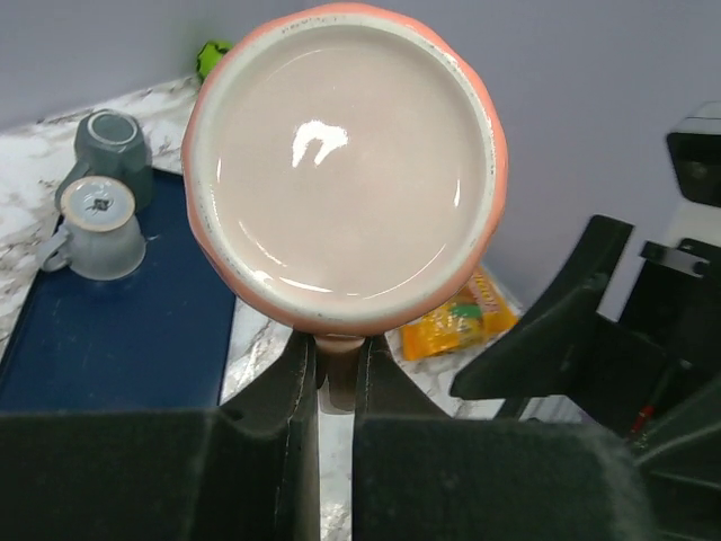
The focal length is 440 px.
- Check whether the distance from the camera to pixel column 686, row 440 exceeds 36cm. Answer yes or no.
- No
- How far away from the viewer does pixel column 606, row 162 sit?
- 60.4cm
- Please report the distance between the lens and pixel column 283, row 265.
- 10.4cm
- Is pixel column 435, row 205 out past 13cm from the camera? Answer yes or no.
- No
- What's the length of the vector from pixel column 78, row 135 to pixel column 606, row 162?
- 65.7cm
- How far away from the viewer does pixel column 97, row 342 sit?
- 48.0cm
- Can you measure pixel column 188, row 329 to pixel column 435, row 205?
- 48.4cm
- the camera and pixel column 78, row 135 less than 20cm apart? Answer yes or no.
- No
